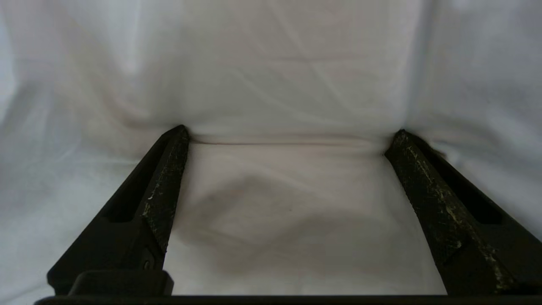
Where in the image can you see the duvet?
[288, 76]

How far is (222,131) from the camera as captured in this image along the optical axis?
125 mm
